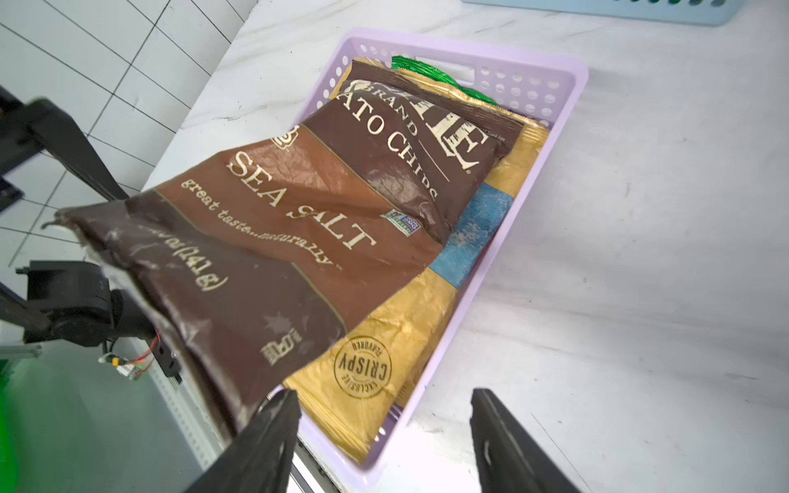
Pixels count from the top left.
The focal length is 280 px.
Would the centre of the photo get closer to the lilac basket @ x=535, y=84 if the lilac basket @ x=535, y=84 were nudged slightly leftward?
Answer:
yes
Would a gripper starting at the left edge of the image have less or more risk of hitting the light blue basket @ x=680, y=14 than one at the right edge?
Answer:
less
If we cropped this photo down to only its right half, would the part of the light blue basket @ x=680, y=14 still be in it?
Answer:
yes
